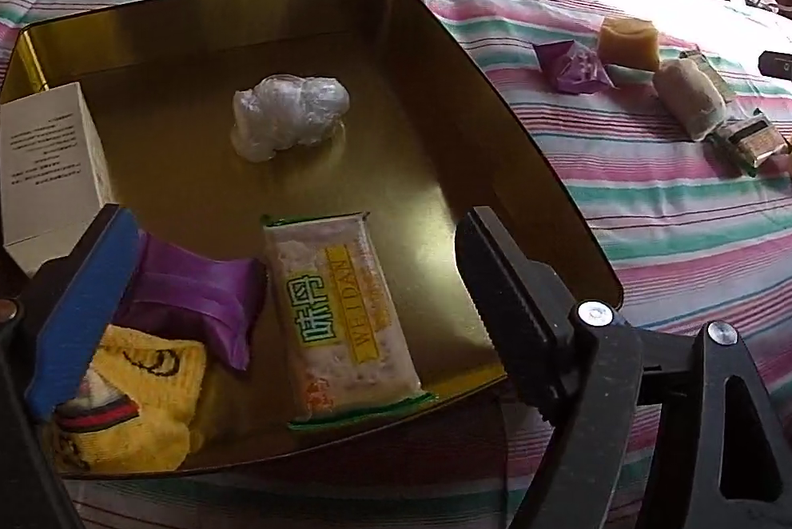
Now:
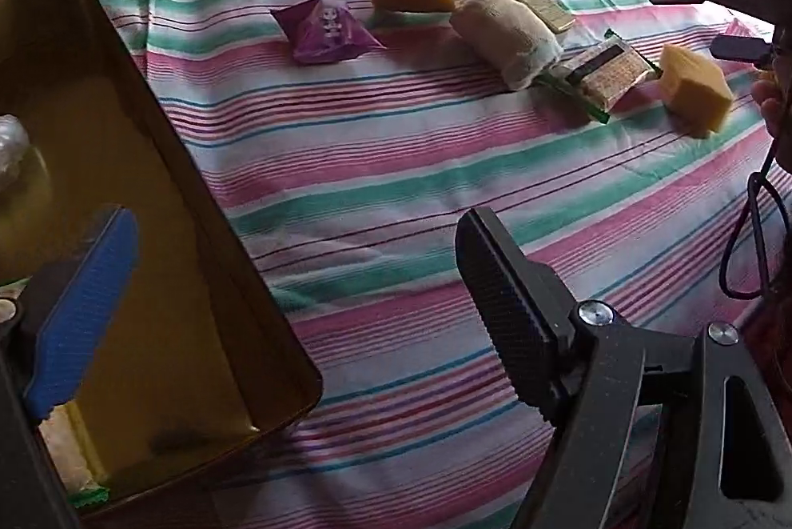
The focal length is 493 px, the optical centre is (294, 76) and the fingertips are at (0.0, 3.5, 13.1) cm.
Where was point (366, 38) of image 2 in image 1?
[605, 78]
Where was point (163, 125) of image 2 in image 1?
[498, 108]
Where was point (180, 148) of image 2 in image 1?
[519, 134]
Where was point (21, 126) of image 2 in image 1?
[345, 91]
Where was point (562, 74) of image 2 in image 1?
[726, 134]
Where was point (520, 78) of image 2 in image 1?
[700, 131]
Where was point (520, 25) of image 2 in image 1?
[705, 89]
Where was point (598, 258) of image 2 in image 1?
[744, 272]
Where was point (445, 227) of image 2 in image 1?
[654, 225]
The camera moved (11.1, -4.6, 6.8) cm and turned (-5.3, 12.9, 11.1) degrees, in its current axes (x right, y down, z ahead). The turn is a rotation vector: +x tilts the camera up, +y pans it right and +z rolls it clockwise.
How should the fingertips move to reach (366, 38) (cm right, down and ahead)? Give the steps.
In image 1: (605, 78)
Lens distortion: too large to triangulate
Estimated depth ≈ 29.9 cm
Right of the camera = (x - centre x) × depth / focal length = (366 - 294) × 29.9 / 493 = 4.4 cm
Down from the camera = (y - centre y) × depth / focal length = (38 - 76) × 29.9 / 493 = -2.3 cm
Offset = (right, down, depth) - fingertips = (4.4, -2.3, 29.9) - (0.0, 3.5, 13.1) = (4.4, -5.8, 16.8) cm
If I closed now, would that point be between the fingertips? no
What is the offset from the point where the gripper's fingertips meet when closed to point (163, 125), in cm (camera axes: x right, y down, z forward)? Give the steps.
In image 1: (498, 108)
Lens distortion: too large to triangulate
Estimated depth ≈ 21.4 cm
Right of the camera ≈ -5.9 cm
Down from the camera ≈ 2.2 cm
Offset = (right, down, depth) - fingertips = (-5.9, 2.2, 21.4) - (0.0, 3.5, 13.1) = (-5.9, -1.3, 8.3) cm
If I closed now, would that point be between the fingertips? no
